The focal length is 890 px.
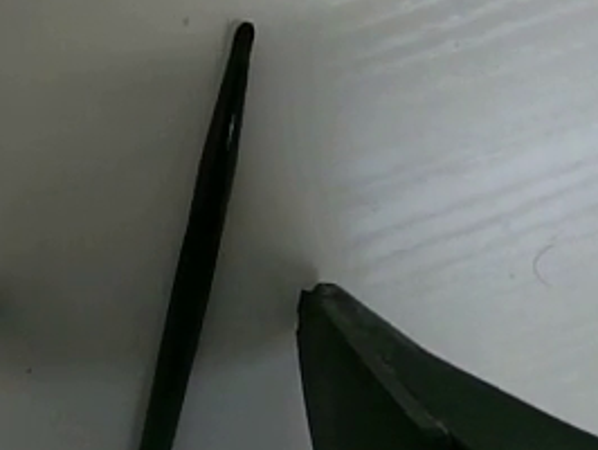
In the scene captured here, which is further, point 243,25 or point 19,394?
point 19,394

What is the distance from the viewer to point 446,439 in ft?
0.282

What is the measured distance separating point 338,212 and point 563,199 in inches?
1.48

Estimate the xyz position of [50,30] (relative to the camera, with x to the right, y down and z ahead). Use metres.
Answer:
(-0.038, -0.029, 0.129)

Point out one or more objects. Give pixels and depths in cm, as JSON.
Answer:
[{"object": "thin dark stick", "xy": [185, 298], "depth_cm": 15.0}]

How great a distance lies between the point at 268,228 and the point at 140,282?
23mm

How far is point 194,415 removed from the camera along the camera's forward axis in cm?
16.1

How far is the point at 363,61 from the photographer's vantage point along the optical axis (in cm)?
14.0

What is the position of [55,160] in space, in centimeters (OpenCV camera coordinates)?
(-3.9, -1.0, 13.8)

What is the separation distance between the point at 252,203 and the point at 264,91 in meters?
0.019

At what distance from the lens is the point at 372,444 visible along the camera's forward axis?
0.105 m

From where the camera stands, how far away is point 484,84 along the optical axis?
144 mm

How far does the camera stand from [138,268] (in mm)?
148

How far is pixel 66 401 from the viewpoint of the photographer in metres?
0.156

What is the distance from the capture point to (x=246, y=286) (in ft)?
0.500

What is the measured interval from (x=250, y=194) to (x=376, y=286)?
28 millimetres

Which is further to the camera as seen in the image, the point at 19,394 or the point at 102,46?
the point at 19,394

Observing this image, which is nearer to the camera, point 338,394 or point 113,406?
point 338,394
